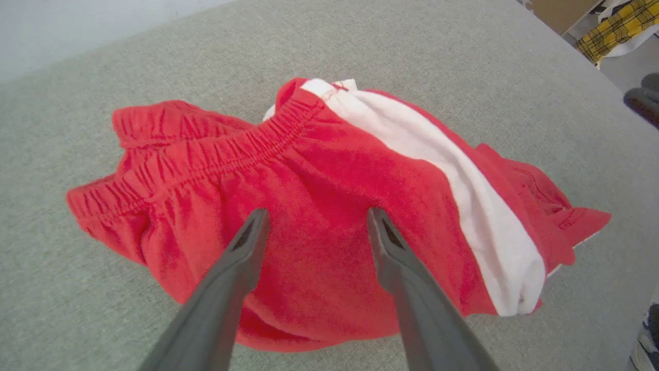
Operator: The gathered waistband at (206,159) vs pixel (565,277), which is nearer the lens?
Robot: the gathered waistband at (206,159)
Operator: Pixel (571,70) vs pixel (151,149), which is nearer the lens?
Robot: pixel (151,149)
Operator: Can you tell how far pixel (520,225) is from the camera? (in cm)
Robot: 12 cm
